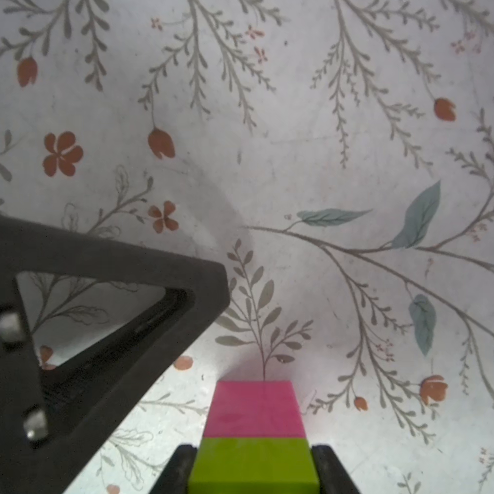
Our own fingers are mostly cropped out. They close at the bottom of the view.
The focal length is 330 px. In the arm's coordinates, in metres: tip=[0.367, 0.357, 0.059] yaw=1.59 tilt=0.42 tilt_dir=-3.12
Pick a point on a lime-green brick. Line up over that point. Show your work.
Lime-green brick: at (253, 479)
Going straight down, the gripper lands at: (255, 466)
Error right in the picture ~ 0.000 m
Error up in the picture ~ 0.007 m (measured parallel to the ground, though from here the point appears below the landing spot)
Picture right, in the arm's axes = (cos(yaw), sin(yaw)) = (cos(1.59), sin(1.59)) = (-0.019, 1.000)
Picture up, in the arm's axes = (-sin(yaw), cos(yaw)) = (-1.000, -0.019)
Move = error right * picture right + error up * picture up = 0.000 * (-0.019, 1.000) + 0.007 * (-1.000, -0.019) = (-0.007, 0.000) m
Goal = tip + move = (0.367, 0.357) + (-0.007, 0.000) = (0.360, 0.357) m
Length of the move = sqrt((-0.007)**2 + 0.000**2) = 0.007 m
Lined up already (within 0.02 m)? 0.007 < 0.02, so yes
